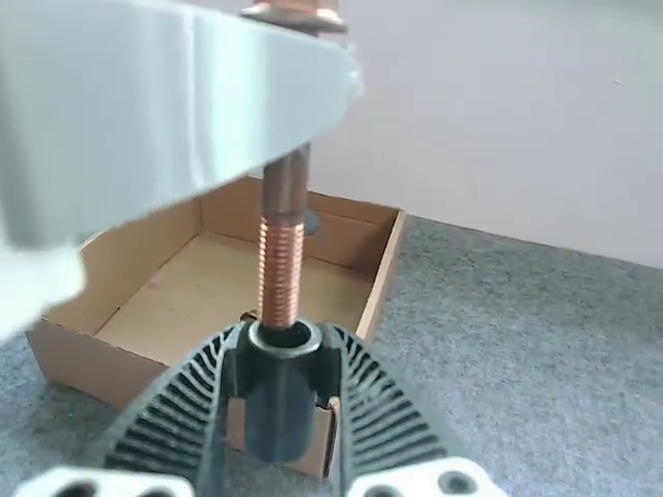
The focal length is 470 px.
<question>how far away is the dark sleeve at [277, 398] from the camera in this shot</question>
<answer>11.2 centimetres.</answer>
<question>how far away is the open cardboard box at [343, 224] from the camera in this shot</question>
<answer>38.2 centimetres.</answer>
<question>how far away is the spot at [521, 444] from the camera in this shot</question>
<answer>28.4 centimetres.</answer>
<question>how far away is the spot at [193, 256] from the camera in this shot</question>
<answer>41.3 centimetres.</answer>
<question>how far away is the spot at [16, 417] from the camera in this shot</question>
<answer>28.0 centimetres.</answer>
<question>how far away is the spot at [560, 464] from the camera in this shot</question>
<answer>27.7 centimetres.</answer>
